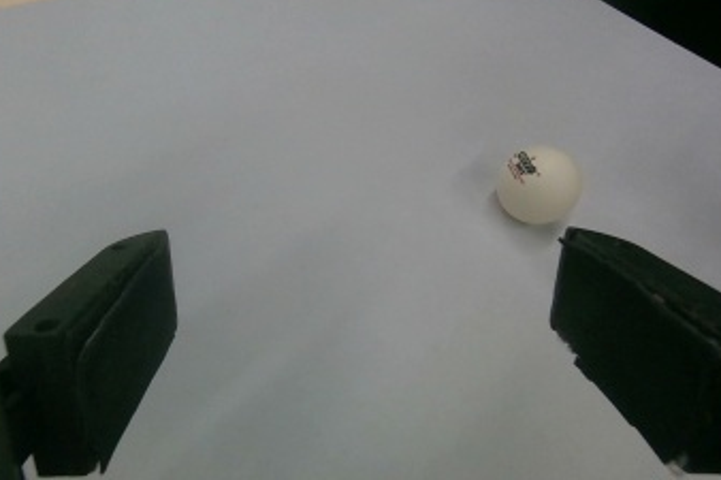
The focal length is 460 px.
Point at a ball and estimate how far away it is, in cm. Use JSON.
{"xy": [536, 184], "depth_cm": 22.2}
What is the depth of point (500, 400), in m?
0.189
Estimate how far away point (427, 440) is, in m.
0.174
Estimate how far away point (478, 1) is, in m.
0.389
